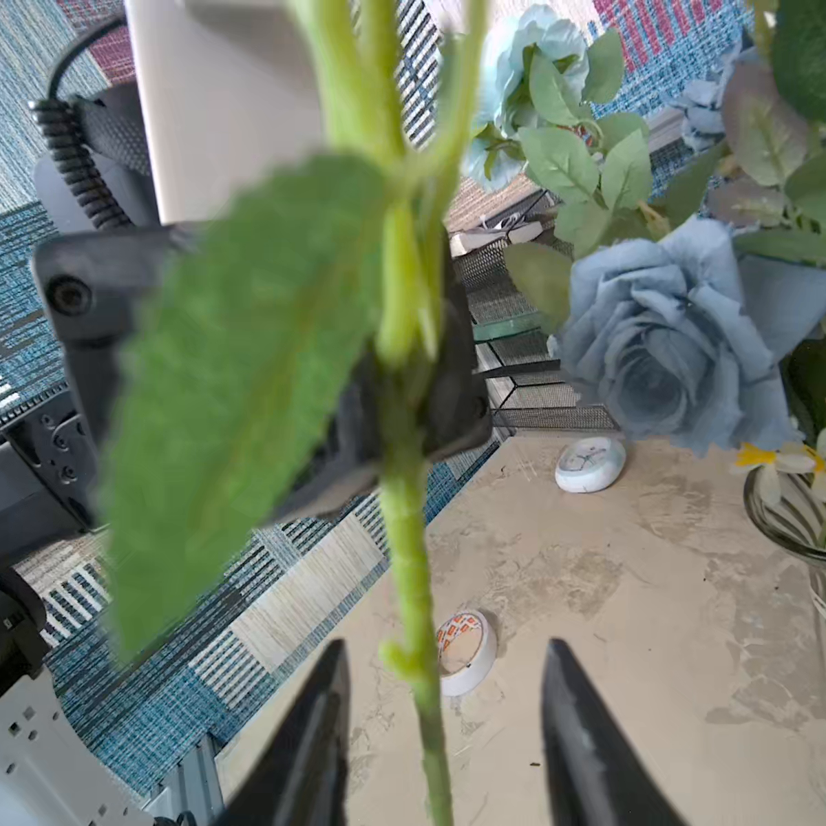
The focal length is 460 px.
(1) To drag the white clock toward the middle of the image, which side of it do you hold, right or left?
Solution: left
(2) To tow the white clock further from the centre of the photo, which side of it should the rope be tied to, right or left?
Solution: right
